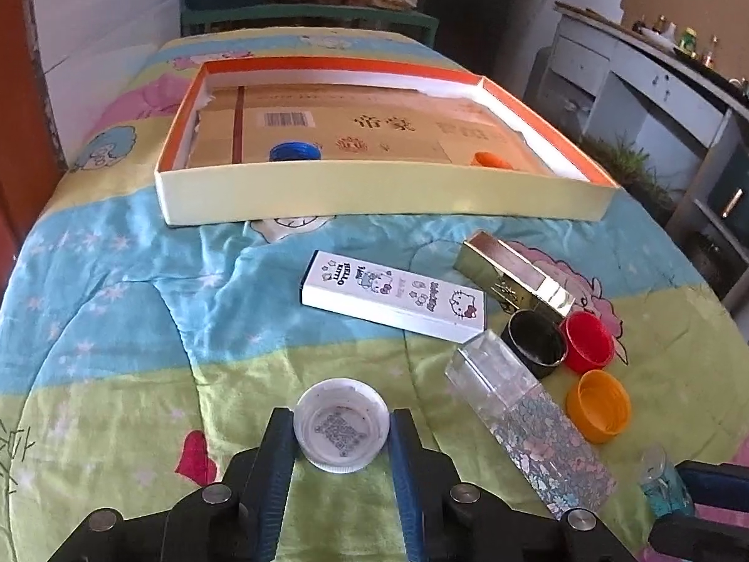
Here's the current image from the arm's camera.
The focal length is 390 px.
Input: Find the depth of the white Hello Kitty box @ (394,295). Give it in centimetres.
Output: 15.6 centimetres or so.
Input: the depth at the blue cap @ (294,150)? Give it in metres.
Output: It's 0.217 metres away.
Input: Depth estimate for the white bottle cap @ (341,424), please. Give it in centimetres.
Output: 12.2 centimetres from the camera.
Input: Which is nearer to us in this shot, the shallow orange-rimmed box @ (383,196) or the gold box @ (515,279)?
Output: The closer one is the gold box.
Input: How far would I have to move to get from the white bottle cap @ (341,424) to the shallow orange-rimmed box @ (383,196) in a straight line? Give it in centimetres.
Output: Around 12.5 centimetres.
